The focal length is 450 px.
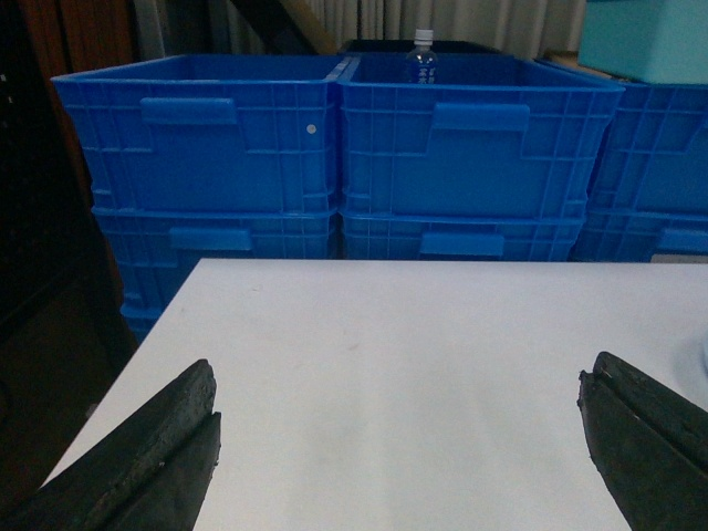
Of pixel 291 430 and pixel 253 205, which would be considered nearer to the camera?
pixel 291 430

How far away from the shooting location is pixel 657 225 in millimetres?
591

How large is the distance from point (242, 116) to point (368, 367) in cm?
30.5

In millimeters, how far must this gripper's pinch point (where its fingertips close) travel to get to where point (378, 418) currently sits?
271

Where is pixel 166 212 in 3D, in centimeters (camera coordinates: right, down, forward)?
(-24.5, -7.6, 54.9)

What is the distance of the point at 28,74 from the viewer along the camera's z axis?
2.538 feet

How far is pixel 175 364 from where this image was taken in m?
0.41

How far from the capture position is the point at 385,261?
573 mm

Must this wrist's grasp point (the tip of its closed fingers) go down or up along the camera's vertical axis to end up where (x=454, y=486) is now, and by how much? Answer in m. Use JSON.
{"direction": "down", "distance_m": 0.121}

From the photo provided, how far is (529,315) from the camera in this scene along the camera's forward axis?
477 millimetres

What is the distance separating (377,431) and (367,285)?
0.684 ft

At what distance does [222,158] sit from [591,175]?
1.510ft

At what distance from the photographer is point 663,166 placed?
1.828 feet

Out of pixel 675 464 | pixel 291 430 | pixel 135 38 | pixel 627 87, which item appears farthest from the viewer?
pixel 135 38

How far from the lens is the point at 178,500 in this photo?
3.31 inches

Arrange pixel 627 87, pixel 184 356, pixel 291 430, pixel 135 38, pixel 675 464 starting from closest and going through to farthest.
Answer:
pixel 675 464, pixel 291 430, pixel 184 356, pixel 627 87, pixel 135 38

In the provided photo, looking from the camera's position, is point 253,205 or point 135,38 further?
point 135,38

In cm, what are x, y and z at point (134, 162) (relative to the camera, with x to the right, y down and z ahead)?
(-27.1, -13.2, 52.2)

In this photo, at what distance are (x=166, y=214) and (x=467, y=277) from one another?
0.37 meters

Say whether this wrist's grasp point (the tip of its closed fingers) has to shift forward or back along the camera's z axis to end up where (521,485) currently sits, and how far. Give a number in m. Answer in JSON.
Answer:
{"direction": "forward", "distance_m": 0.203}

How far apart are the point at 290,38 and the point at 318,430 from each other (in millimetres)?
1189

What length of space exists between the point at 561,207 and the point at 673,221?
0.16m

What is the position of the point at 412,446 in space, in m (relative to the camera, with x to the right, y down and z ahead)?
(0.033, 0.127, 0.331)

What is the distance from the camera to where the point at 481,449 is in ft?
1.08

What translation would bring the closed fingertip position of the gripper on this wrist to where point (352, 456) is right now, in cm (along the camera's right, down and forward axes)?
(-1.9, 10.8, 22.3)

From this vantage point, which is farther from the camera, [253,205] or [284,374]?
[253,205]

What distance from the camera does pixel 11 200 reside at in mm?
754
